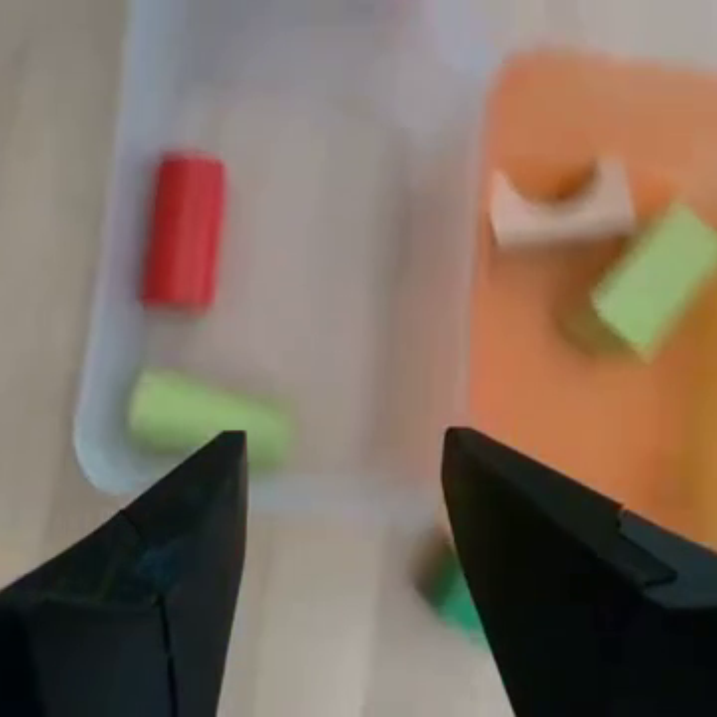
Identify whether the orange bin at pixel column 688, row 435 is left or right of the gripper in the image. right
Identify whether the red wooden cylinder is left or right of the gripper in the image. left
how far do I still have to push forward to be even with the red wooden cylinder
In m, please. Digits only. 0.150
Robot, how far forward along the approach axis is the orange bin from your fingertips? In m, please. Digits only. 0.157
